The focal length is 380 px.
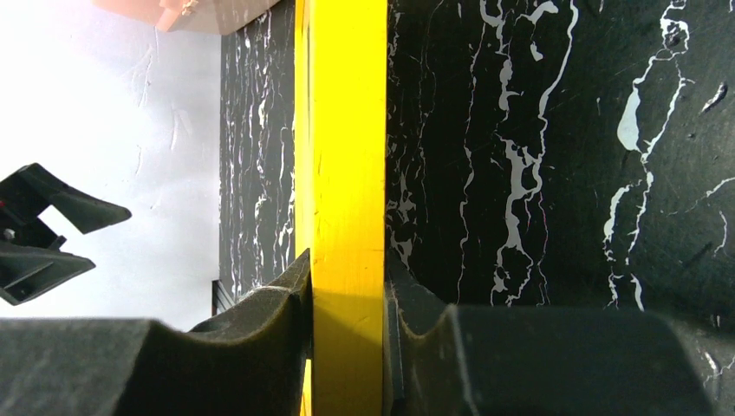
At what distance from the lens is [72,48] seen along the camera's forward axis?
62.5cm

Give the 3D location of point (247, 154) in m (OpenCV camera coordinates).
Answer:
(-0.202, -0.096, 0.629)

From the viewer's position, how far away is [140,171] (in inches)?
28.31

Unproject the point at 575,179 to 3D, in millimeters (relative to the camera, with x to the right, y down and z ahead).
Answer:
(103, -16, 187)

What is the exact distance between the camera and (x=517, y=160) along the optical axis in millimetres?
212

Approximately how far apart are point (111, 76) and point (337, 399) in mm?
774

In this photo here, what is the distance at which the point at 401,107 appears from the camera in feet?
0.967

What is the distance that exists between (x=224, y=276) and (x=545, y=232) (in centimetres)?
72.4

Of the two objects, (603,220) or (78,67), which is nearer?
(603,220)

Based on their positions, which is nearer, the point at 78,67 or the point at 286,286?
the point at 286,286

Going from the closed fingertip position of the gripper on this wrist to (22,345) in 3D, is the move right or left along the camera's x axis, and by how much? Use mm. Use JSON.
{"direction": "left", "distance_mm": 21}

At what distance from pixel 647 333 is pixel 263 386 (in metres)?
0.054

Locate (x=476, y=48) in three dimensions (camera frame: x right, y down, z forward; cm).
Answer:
(6.8, -10.3, 23.4)

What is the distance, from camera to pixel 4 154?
605 millimetres

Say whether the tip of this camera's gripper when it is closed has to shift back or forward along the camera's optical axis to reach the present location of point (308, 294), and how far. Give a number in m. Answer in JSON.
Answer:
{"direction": "back", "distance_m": 0.042}

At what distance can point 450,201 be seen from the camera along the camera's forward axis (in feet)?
0.842

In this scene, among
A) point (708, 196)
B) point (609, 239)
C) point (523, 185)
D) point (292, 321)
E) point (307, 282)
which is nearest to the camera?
point (292, 321)

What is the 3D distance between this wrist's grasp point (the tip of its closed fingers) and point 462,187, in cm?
12.5

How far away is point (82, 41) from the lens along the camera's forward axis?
63.1 cm

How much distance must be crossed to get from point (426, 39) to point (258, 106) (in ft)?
1.207

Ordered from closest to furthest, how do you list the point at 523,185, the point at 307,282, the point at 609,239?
the point at 307,282 < the point at 609,239 < the point at 523,185

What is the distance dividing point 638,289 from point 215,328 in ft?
0.579

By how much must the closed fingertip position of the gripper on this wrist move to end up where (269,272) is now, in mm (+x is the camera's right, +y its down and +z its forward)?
(-139, 73, 409)

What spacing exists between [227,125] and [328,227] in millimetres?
700

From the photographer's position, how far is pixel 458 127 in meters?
0.248

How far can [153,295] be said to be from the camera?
0.778 m

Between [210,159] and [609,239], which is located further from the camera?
[210,159]
